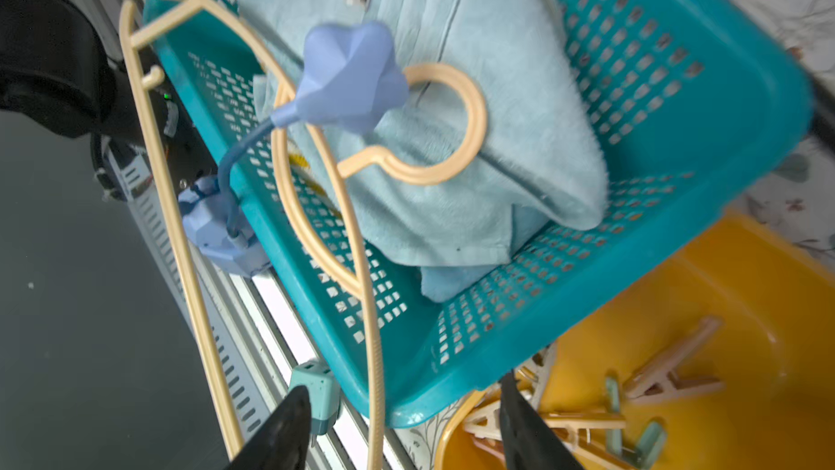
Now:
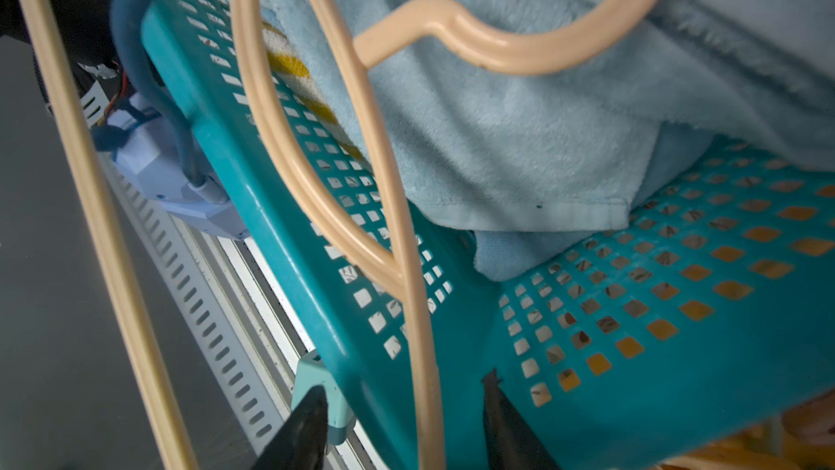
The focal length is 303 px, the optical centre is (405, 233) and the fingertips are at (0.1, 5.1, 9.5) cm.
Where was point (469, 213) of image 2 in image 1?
[415, 254]
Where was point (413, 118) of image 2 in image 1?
[376, 195]
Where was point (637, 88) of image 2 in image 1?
[486, 187]
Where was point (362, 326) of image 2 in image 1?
[340, 323]
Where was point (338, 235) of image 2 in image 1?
[326, 265]
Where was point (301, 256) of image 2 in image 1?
[304, 280]
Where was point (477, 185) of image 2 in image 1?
[418, 236]
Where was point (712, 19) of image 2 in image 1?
[507, 159]
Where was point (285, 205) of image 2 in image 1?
[295, 249]
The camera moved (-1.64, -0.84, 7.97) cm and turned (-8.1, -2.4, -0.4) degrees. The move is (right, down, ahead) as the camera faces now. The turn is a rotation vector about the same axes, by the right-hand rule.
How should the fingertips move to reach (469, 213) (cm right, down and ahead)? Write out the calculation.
In image 1: (415, 254)
Lens distortion: small
Without the rotation = (415, 254) rotated by (8.1, 2.4, 0.4) degrees = (428, 211)
Shift in x = 428 - 469 = -41 px
Pixels from centre = 428 - 405 = 23 px
Depth = (focal length * move right - pixels from centre * move ahead) / shift = (303 * (-1.64) - 23 * 7.97) / (-41) = (-496.92 - 183.31) / (-41) = -680.23 / (-41) = 16.6 cm
Right of the camera = (x - centre x) * depth / focal length = (469 - 405) * 16.6 / 303 = 3.5 cm
Down from the camera = (y - centre y) * depth / focal length = (213 - 233) * 16.6 / 303 = -1.1 cm
Offset = (right, down, depth) - fingertips = (3.5, -1.1, 16.6) - (0.1, 5.1, 9.5) = (3.4, -6.2, 7.1) cm
Between the fingers? no
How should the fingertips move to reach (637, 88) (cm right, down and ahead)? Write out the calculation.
In image 1: (486, 187)
Lens distortion: small
Without the rotation = (486, 187) rotated by (8.1, 2.4, 0.4) degrees = (503, 142)
Shift in x = 503 - 637 = -134 px
Pixels from centre = 503 - 405 = 98 px
Depth = (focal length * move right - pixels from centre * move ahead) / shift = (303 * (-1.64) - 98 * 7.97) / (-134) = (-496.92 - 781.06) / (-134) = -1277.98 / (-134) = 9.5 cm
Right of the camera: about 7.3 cm
Down from the camera: about -4.3 cm
Offset = (right, down, depth) - fingertips = (7.3, -4.3, 9.5) - (0.1, 5.1, 9.5) = (7.2, -9.4, 0.0) cm
Between the fingers? no
